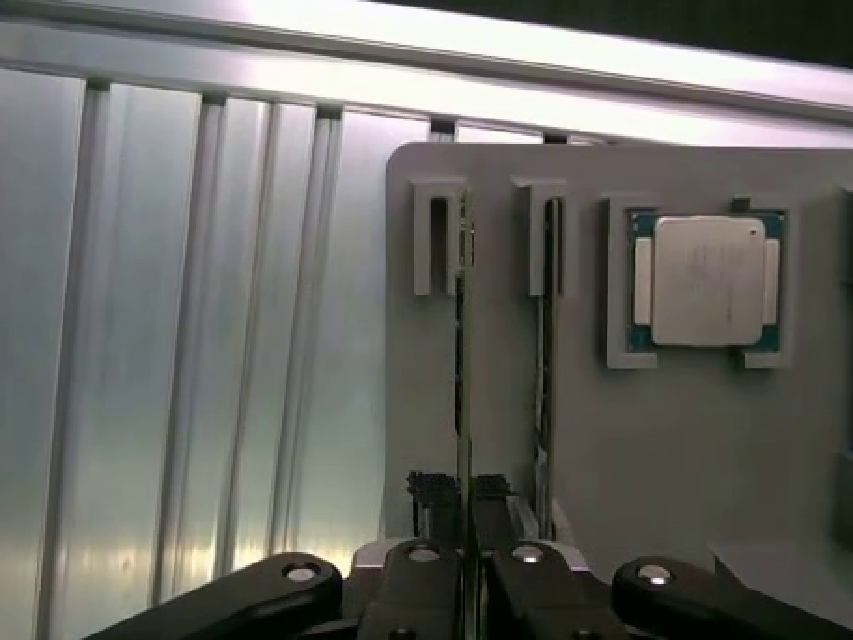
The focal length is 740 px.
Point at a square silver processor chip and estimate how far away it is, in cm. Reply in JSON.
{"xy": [706, 258], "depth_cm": 24.0}
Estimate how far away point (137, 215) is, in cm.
25.4
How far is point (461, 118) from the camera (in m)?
0.26
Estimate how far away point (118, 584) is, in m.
0.26
